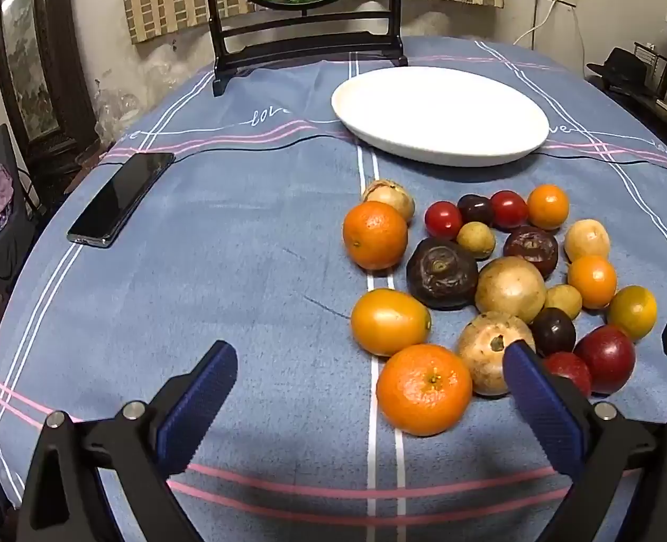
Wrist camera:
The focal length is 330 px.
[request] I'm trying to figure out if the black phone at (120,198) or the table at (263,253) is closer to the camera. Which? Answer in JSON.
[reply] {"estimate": "table"}
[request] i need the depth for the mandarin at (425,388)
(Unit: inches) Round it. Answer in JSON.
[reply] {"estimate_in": 5}
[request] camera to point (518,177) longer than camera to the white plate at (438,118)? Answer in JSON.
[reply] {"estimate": false}
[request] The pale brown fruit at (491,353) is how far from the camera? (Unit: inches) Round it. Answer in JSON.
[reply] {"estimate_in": 6}
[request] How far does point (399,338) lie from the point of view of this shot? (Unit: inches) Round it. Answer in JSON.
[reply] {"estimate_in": 6}
